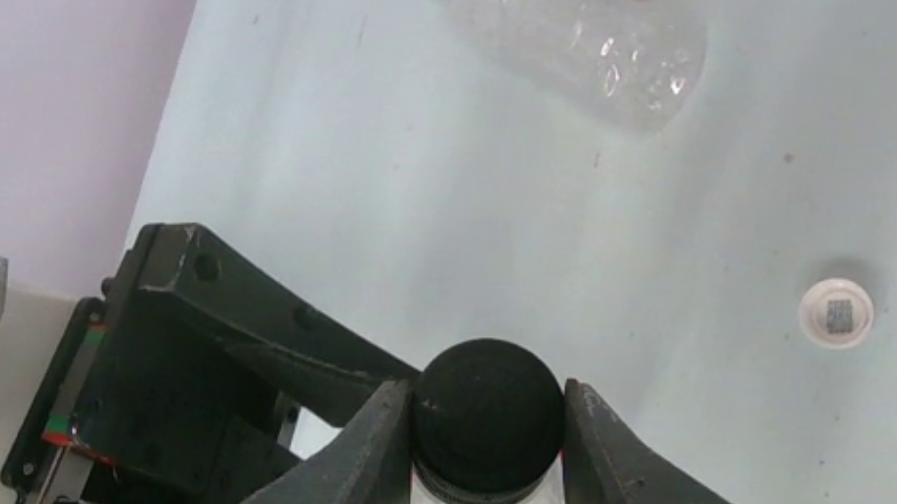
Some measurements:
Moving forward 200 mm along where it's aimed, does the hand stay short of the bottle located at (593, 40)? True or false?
true
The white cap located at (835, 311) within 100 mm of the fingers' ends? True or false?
false
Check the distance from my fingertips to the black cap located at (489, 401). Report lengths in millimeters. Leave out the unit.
13
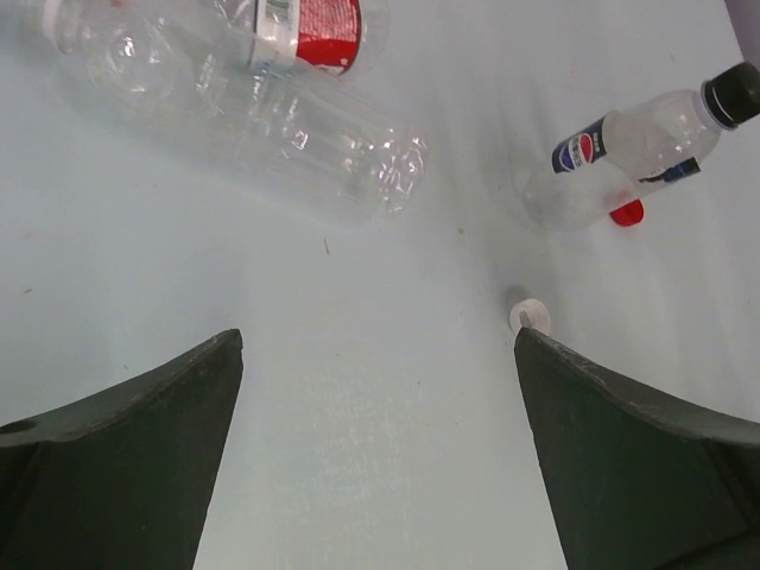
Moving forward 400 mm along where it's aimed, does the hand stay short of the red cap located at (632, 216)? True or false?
false
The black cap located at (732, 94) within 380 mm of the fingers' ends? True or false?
true
